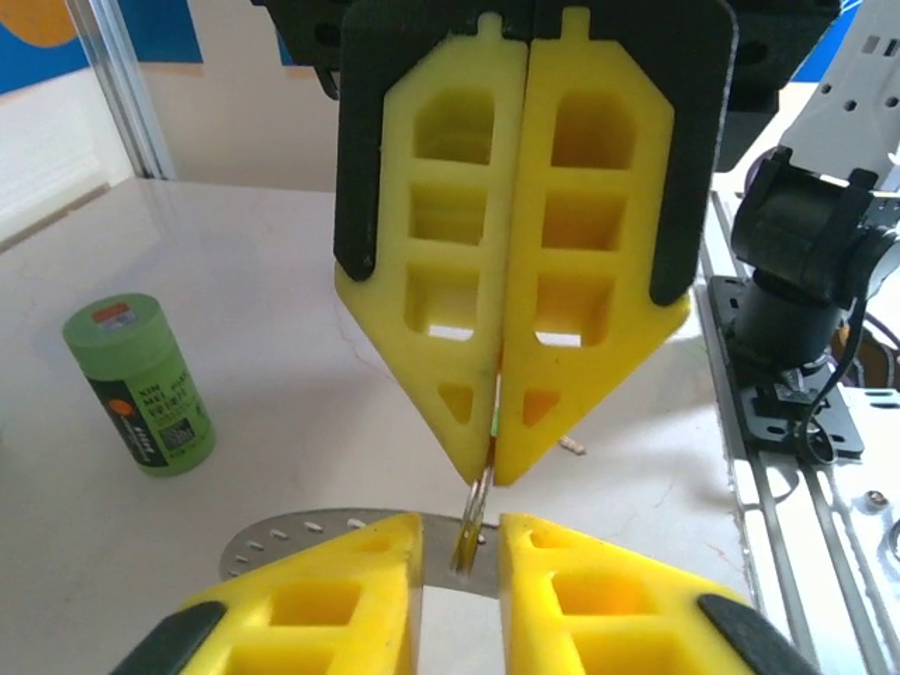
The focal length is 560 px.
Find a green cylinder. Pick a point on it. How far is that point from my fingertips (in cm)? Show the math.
Where the fingertips would meet: pixel (460, 542), depth ~ 9.4 cm
Green cylinder: pixel (120, 338), depth ~ 28.8 cm
Forward = object depth - fingertip depth = 28.8 - 9.4 = 19.4 cm
Right of the fingertips ~ -17.5 cm
Down from the fingertips ~ -3.4 cm
Straight-line distance = sqrt(forward**2 + right**2 + down**2) = sqrt(19.4**2 + (-17.5)**2 + (-3.4)**2) = 26.3 cm
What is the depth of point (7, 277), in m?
0.545
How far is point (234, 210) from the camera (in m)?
0.653
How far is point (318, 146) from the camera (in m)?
0.740
